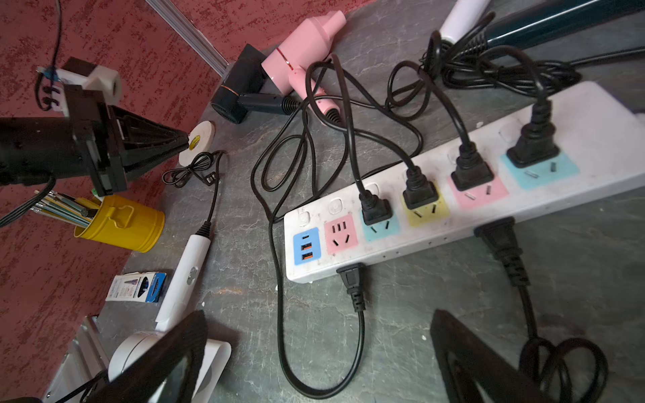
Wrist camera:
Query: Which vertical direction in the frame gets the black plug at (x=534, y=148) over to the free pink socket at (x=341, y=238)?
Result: down
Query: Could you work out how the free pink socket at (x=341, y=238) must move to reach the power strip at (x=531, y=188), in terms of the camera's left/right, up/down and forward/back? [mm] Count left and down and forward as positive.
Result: (-134, -45, -65)
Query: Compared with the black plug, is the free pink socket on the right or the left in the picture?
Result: left
